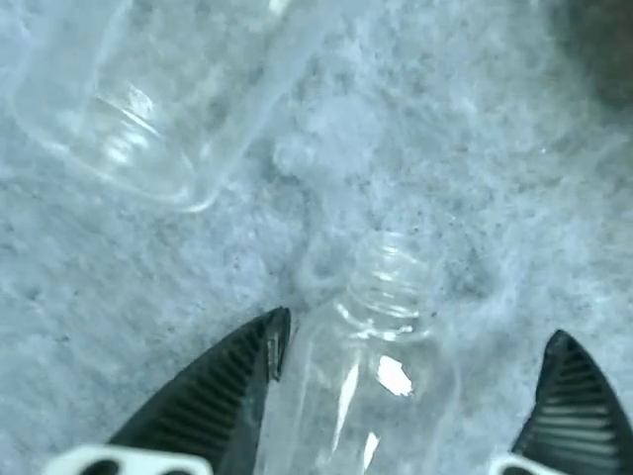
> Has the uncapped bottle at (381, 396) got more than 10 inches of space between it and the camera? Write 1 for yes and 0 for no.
0
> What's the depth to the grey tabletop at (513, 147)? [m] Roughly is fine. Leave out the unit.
0.11
